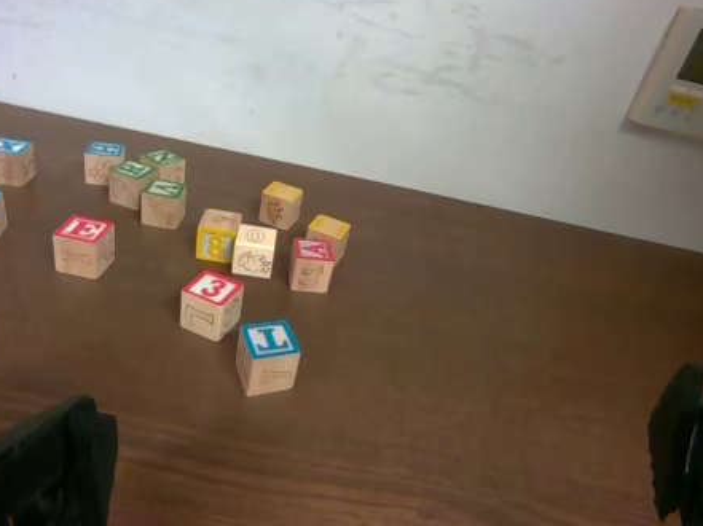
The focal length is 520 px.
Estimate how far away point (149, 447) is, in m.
0.266
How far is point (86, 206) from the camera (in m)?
0.443
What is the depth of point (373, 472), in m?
0.283
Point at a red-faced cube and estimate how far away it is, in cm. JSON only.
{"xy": [83, 238], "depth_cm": 35.2}
